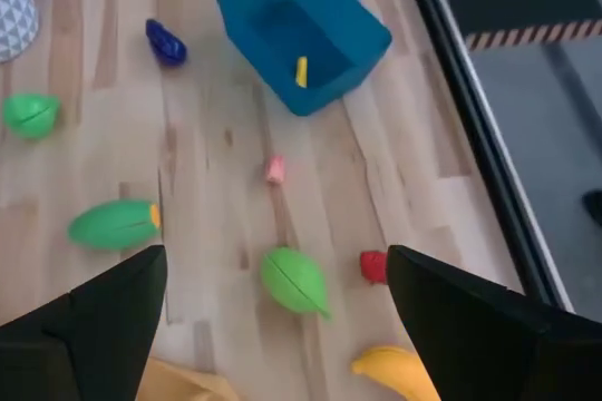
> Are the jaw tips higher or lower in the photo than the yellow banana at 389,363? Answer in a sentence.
In the photo, the jaw tips appear higher than the yellow banana at 389,363.
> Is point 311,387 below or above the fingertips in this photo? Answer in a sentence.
Point 311,387 appears below the fingertips in the photo.
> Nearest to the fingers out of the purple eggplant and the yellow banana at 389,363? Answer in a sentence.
Of the purple eggplant and the yellow banana at 389,363, the one with less distance to the fingertips is the yellow banana.
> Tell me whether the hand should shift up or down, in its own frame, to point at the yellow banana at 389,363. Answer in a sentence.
To aim directly at the yellow banana at 389,363, the end effector must shift, in its own frame, down.
